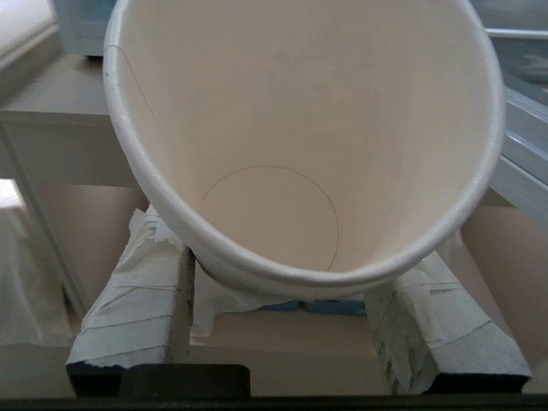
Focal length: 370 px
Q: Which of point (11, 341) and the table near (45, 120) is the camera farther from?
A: point (11, 341)
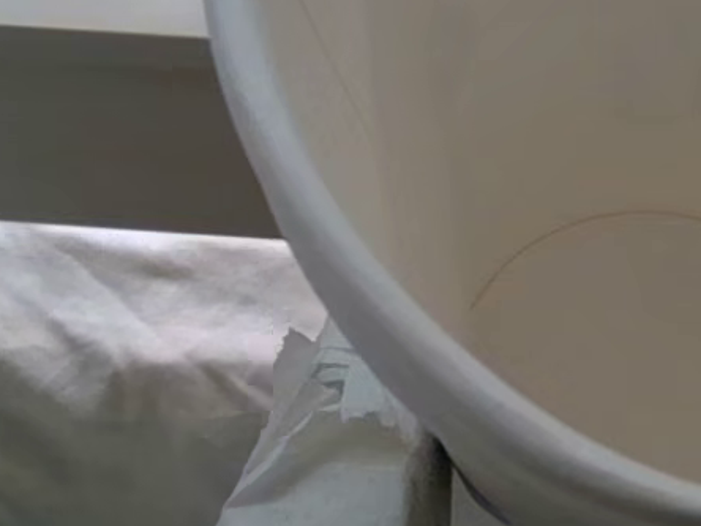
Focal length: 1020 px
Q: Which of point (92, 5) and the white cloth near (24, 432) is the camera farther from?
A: the white cloth near (24, 432)
